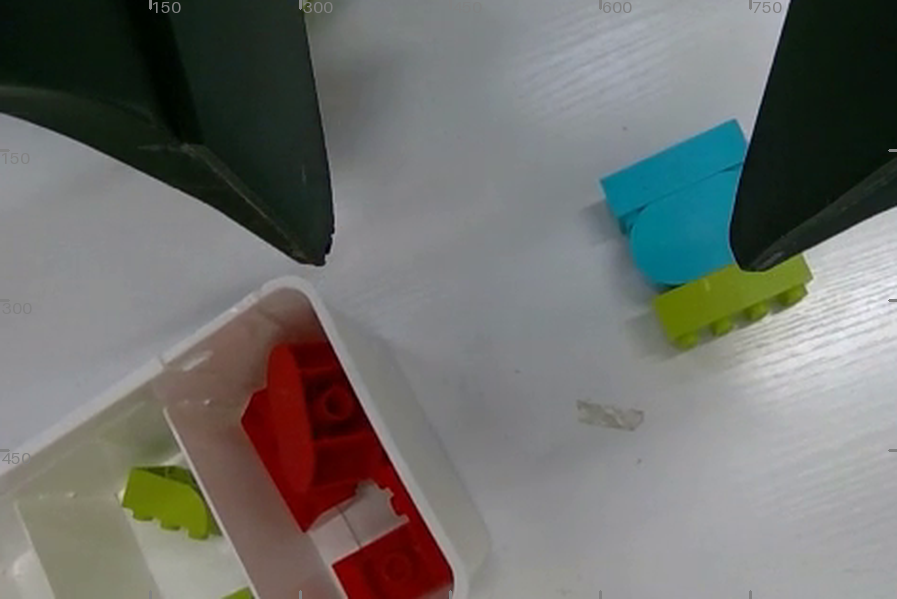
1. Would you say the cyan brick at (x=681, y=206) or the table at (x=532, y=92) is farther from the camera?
table
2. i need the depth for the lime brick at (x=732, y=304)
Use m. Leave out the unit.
0.311
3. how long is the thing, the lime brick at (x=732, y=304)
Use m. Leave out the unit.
0.064
